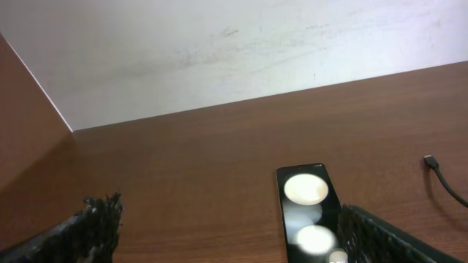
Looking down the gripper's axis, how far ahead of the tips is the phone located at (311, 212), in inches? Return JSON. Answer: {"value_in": 5.7}
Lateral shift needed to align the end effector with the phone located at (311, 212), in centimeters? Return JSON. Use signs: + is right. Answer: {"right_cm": 9.4}
